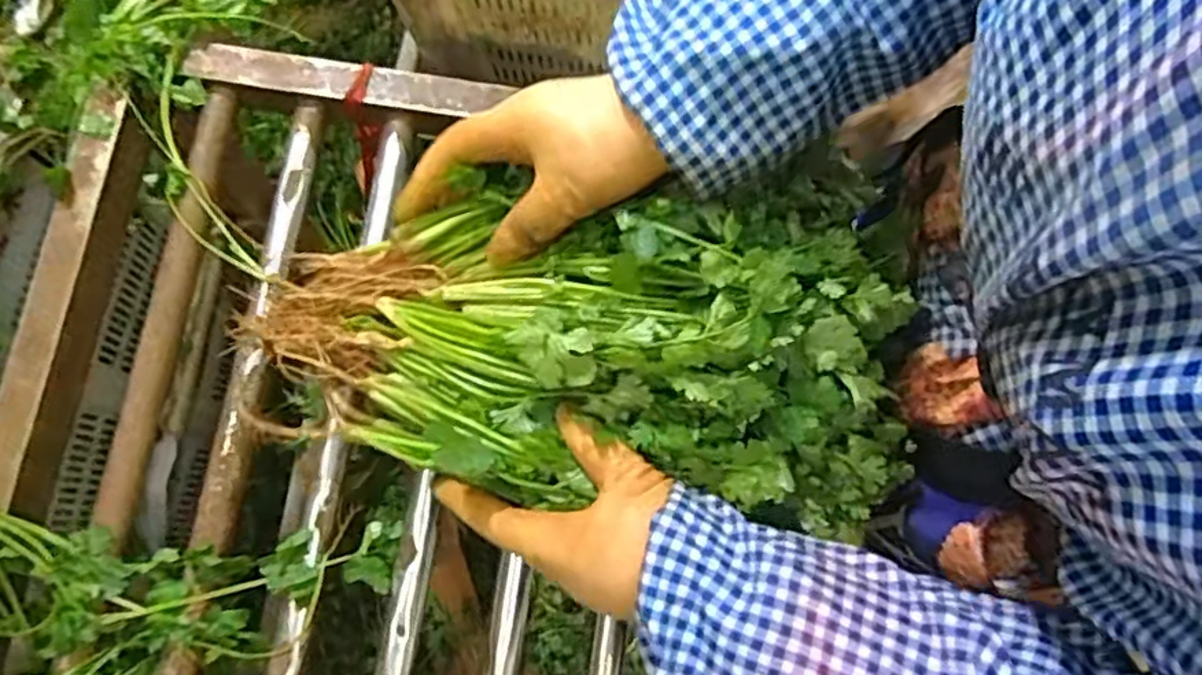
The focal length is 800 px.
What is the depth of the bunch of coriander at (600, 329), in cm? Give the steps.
Endpoints: (239, 325), (886, 392)
True size ≈ 35.2 cm
Size in the image = √((886 - 239)² + (392 - 325)²) = 650 px
Depth = focal length × true size / size in the image = 800 × 35.2 / 650 = 43.3 cm
